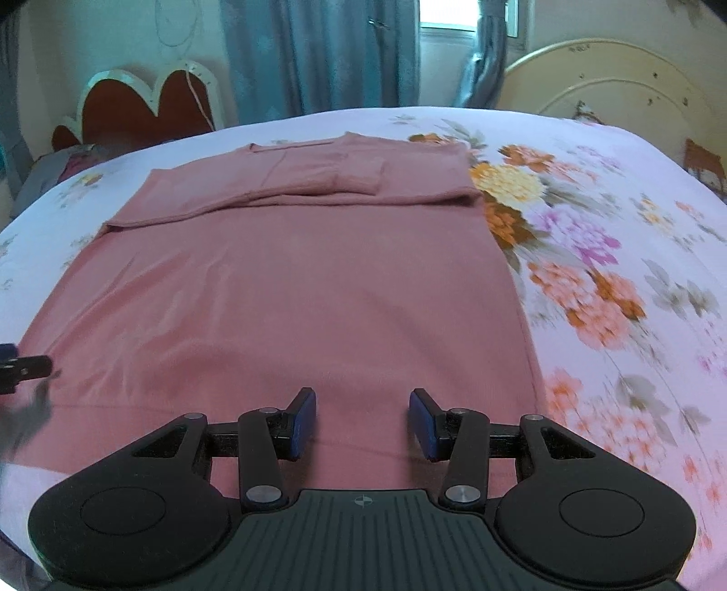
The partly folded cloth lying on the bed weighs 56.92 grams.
(1) Estimate the distance between the camera and the cream headboard at 609,77. (Unit: centimetres) Round it. Leave out the unit.
Solution: 97
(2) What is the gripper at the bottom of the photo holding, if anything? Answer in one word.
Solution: Nothing
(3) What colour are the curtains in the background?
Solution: Greyish blue
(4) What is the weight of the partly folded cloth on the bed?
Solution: 56.92 grams
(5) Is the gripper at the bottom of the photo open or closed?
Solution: Open
